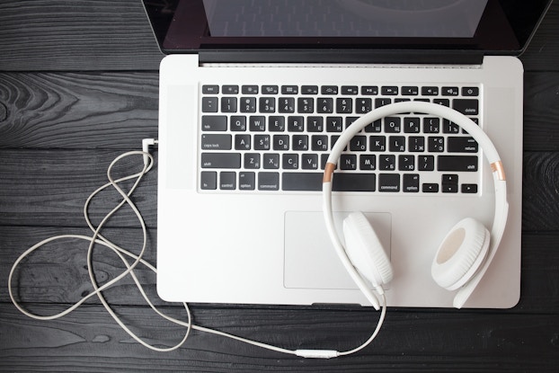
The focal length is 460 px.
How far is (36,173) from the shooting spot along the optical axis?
0.64 m

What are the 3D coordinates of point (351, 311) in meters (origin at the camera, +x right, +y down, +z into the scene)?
(0.10, 0.17, 0.61)

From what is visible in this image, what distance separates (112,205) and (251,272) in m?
0.22

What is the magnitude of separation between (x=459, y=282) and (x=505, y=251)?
8 cm

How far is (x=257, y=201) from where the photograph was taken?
557 millimetres

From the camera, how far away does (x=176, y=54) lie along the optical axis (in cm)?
57

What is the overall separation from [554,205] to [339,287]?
0.31m

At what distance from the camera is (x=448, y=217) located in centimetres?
55

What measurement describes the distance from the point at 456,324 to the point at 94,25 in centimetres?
64

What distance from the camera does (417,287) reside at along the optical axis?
0.55 meters

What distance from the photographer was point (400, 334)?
2.00ft

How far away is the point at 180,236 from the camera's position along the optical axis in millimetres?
565

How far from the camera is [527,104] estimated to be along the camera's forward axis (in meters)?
0.60

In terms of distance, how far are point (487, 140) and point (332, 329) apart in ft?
1.01

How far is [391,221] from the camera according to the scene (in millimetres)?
551

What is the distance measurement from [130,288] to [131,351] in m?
0.09

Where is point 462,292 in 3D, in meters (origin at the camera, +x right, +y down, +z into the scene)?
(0.22, 0.12, 0.54)

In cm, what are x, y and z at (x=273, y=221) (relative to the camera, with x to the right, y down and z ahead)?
(-1, 4, 56)
